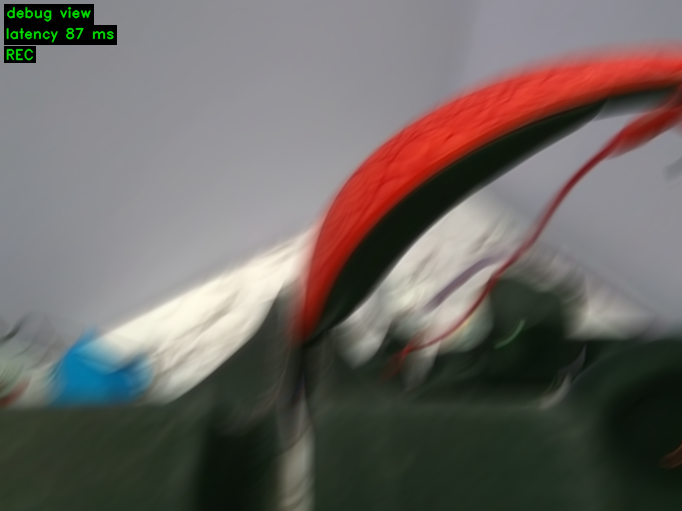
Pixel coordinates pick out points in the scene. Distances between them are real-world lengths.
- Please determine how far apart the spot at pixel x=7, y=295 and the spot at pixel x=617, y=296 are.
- 994 mm.
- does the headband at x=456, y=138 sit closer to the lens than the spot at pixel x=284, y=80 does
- Yes.
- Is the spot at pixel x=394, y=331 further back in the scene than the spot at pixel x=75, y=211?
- No.
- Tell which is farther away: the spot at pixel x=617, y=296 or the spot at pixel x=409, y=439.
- The spot at pixel x=617, y=296.
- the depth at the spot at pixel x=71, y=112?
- 551 mm.
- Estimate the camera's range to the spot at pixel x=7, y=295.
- 643 mm.
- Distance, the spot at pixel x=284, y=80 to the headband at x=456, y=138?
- 664 mm.
